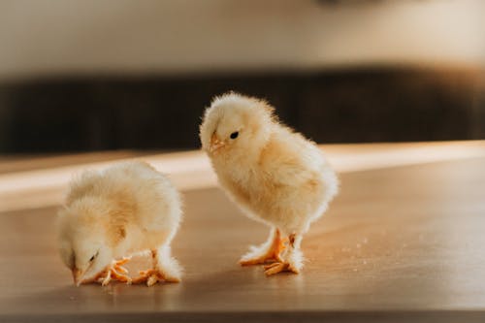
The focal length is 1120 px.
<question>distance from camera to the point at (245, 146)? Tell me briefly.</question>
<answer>Estimated at 55.6cm.</answer>
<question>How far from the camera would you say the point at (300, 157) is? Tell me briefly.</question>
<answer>I'd say 57.2cm.</answer>
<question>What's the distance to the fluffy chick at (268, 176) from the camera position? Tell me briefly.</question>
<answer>Looks like 56.0cm.</answer>
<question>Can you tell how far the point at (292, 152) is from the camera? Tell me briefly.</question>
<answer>Maybe 57.1cm.</answer>
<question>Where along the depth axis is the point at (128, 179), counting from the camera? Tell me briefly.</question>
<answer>About 55.6cm.</answer>
